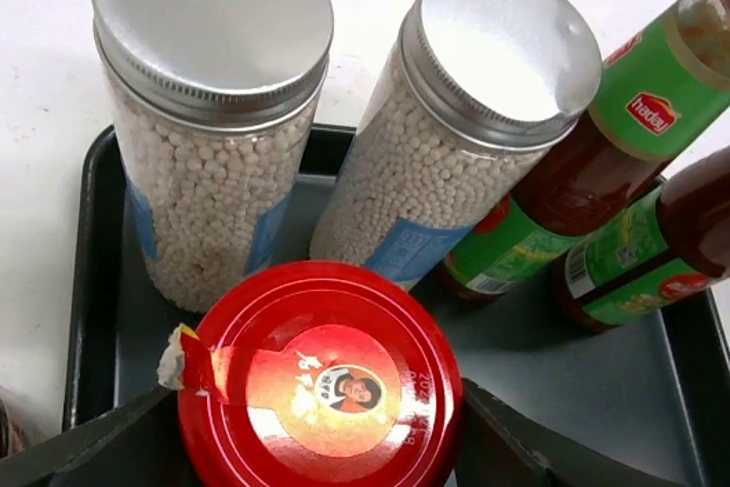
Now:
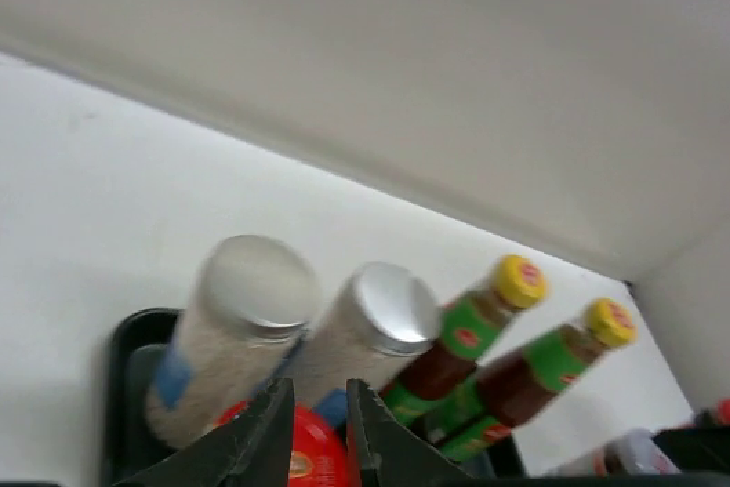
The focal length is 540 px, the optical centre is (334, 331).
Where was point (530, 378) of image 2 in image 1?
out of view
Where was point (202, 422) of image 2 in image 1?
[202, 278]
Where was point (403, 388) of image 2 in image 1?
[522, 213]
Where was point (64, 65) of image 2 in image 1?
out of view
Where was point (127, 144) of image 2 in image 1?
out of view
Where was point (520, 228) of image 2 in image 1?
out of view
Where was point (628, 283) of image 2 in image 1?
out of view
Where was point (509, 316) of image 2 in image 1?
out of view
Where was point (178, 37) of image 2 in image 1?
out of view
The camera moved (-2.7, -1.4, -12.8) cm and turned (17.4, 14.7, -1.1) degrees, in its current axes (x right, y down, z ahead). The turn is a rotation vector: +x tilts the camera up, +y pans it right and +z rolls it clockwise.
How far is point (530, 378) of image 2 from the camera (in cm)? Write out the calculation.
Same point in image 1: out of view, so can't triangulate
Estimated depth ≈ 36.6 cm
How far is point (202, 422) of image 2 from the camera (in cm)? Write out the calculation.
Same point in image 1: (202, 278)
Lens distortion: small
With the camera's turn undone = (202, 278) rotated by (-17.4, -14.7, 1.1) degrees = (36, 444)
Disparity in x = 36 - 202 = -166 px
Pixels from centre = 36 - 334 = -298 px
Depth = (focal length * move right - pixels from centre * move ahead) / disparity = (540 * (-2.7) - (-298) * (-12.8)) / (-166) = (-1458 - 3814.4) / (-166) = -5272.4 / (-166) = 31.8 cm
